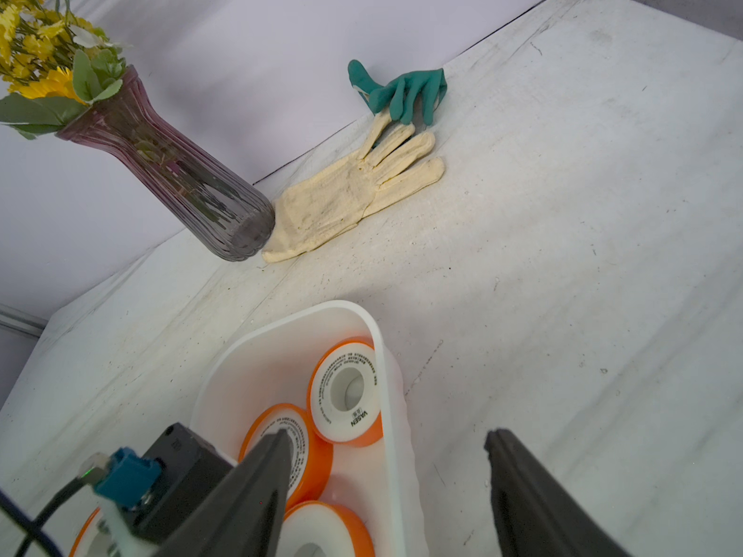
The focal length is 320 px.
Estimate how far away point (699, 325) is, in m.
0.191
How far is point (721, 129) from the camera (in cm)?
24.5
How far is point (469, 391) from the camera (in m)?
0.229
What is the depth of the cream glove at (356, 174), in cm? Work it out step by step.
Real size ≈ 23.2 cm
Edges: (276, 219), (431, 133)
Size in pixels = √((431 − 276)² + (219 − 133)²) = 177 px
Distance = focal length × real size ÷ size in pixels = 320 × 23.2 ÷ 177 = 41.9 cm
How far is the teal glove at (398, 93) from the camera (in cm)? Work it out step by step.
Real size ≈ 11.7 cm
Edges: (356, 89), (442, 98)
Size in pixels = √((442 − 356)² + (98 − 89)²) = 86 px
Distance = focal length × real size ÷ size in pixels = 320 × 11.7 ÷ 86 = 43.5 cm
